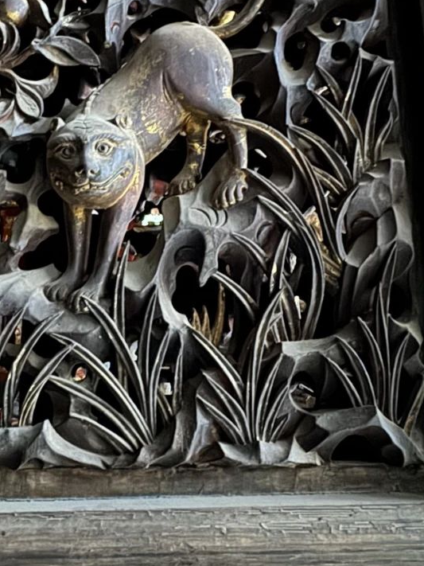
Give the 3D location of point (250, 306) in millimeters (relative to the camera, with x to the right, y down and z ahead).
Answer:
(47, 26, 908)

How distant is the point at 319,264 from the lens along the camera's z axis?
912mm

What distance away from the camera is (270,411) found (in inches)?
35.1

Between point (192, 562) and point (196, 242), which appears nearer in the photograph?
point (192, 562)

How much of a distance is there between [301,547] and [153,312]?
0.99 ft

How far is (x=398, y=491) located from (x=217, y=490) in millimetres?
211

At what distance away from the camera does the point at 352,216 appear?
93 centimetres

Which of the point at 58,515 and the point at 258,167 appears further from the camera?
the point at 258,167

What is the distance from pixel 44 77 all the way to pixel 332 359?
1.75ft

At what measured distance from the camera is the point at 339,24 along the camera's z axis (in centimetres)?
95

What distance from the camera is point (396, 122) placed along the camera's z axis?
93 cm

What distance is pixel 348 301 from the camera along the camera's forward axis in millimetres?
921

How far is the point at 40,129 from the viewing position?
35.0 inches

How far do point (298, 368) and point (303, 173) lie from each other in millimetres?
247

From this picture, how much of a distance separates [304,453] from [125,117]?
0.47m

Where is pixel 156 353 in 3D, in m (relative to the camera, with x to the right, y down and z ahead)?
(-0.07, 0.08, 0.89)

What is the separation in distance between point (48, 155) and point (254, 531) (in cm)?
49

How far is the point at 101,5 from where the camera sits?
931 mm

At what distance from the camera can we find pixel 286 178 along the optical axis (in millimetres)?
934

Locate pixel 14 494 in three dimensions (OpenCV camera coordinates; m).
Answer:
(-0.23, 0.24, 0.84)
